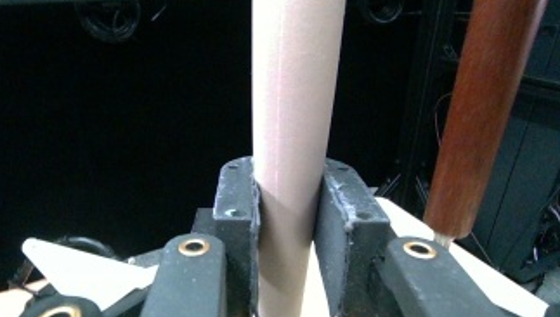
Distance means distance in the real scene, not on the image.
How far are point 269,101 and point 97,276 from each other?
0.850 feet

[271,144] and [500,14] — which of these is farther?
[500,14]

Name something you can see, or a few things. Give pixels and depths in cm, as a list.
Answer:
- pale handle [295, 82]: 8.0 cm
- brown handle [486, 82]: 12.4 cm

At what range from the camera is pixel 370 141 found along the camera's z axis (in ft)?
4.751

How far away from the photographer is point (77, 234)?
40.84 inches

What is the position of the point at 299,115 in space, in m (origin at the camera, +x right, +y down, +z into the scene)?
(0.004, -0.010, 0.084)

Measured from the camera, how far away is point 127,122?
0.986 metres

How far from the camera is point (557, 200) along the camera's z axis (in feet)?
4.422

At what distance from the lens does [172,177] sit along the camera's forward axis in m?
1.114

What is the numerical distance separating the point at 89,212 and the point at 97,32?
499 millimetres

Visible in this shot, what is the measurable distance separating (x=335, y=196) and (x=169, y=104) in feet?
3.291

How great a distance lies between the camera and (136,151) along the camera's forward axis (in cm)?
102.9

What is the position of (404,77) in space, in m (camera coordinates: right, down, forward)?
(0.446, -0.294, 1.401)

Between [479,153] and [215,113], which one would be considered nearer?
[479,153]

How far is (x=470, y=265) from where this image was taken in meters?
0.541

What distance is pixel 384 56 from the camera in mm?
1320

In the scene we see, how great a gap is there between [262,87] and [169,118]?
1.010 meters

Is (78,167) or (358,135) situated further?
(358,135)
